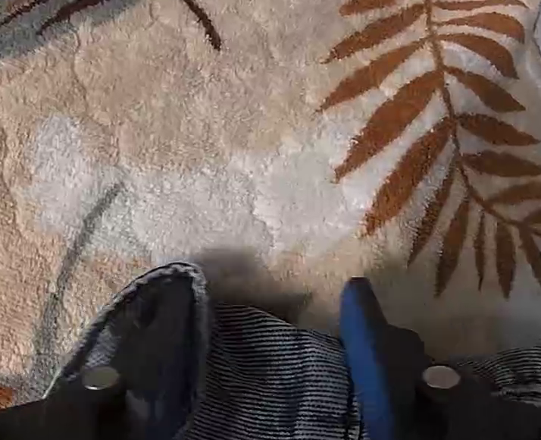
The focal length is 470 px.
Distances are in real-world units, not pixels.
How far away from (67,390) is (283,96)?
4.31 inches

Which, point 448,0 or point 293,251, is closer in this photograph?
point 293,251

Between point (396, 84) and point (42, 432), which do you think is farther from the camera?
point (396, 84)

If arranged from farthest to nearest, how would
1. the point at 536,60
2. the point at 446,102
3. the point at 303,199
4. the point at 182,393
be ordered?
the point at 536,60 > the point at 446,102 > the point at 303,199 > the point at 182,393

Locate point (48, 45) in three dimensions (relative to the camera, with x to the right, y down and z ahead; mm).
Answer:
(-73, -56, 132)

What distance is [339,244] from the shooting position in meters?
0.140

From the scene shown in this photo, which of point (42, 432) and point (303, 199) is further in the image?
point (303, 199)

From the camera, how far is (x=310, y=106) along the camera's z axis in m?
0.149

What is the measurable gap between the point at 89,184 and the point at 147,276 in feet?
0.103

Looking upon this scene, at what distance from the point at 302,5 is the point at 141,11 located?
0.059m

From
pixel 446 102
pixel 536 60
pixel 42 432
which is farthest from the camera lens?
pixel 536 60

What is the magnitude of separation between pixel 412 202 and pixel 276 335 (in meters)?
0.063

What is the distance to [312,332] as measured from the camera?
0.422 ft

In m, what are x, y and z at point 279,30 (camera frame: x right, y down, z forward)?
(0.003, -0.066, 0.153)

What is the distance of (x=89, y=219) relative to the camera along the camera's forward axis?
12.6cm

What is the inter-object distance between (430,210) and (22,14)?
0.509ft

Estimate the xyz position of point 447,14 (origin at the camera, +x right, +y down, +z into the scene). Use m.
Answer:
(0.075, -0.085, 0.172)

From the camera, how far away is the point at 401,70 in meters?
0.159

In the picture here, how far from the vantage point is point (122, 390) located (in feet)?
0.258

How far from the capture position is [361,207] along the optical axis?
144 mm

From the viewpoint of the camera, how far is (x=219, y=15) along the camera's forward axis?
0.490ft

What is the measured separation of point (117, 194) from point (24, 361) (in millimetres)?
56

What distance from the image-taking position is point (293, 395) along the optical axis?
0.121 meters
